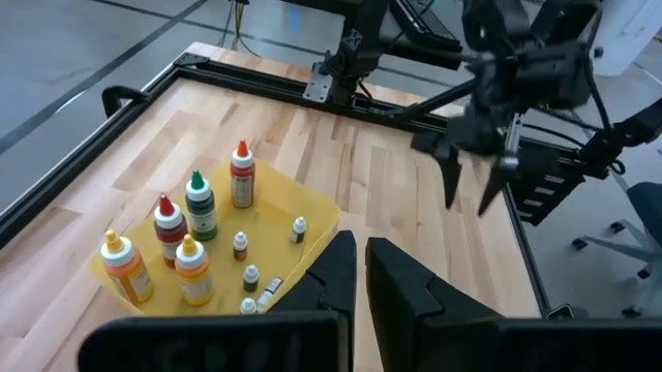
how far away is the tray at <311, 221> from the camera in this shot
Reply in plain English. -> About 20.4 inches.
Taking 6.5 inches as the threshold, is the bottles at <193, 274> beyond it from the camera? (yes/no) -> yes
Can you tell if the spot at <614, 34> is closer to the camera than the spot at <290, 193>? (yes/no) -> no
